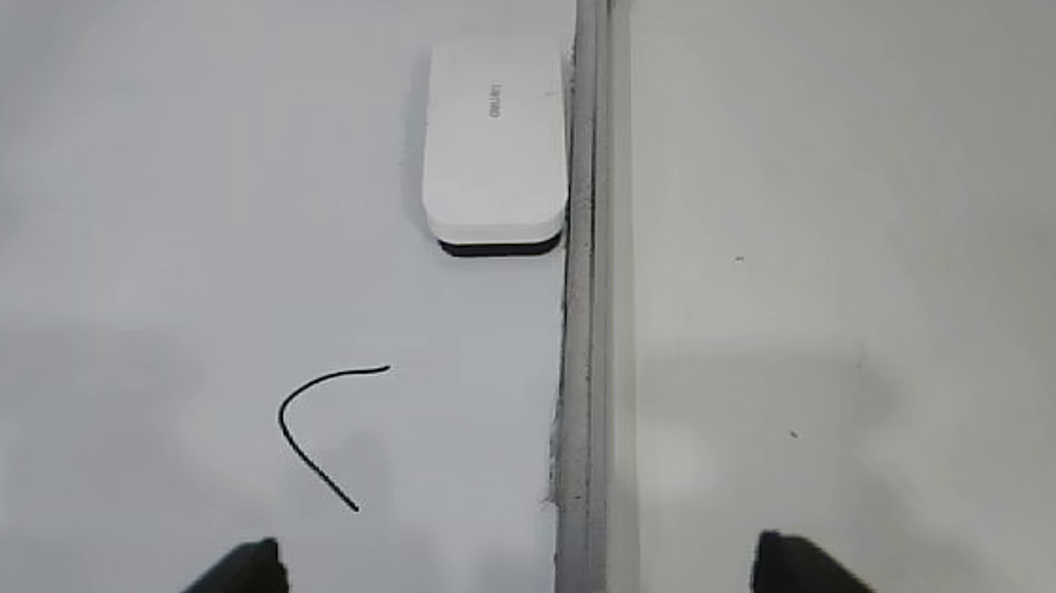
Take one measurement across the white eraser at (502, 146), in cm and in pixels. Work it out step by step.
Real span ≈ 6.1 cm
Endpoints: (425, 146), (565, 146)
Span in pixels = 565 - 425 = 140 px
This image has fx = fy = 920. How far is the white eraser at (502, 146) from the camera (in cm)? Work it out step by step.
Distance from the camera = focal length * real span / span in pixels = 920 * 6.1 / 140 = 40.1 cm
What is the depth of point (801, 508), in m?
0.34
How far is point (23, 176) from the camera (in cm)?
43.6
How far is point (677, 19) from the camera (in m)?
0.51
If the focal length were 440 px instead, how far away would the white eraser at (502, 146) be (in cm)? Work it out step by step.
Distance from the camera = focal length * real span / span in pixels = 440 * 6.1 / 140 = 19.2 cm
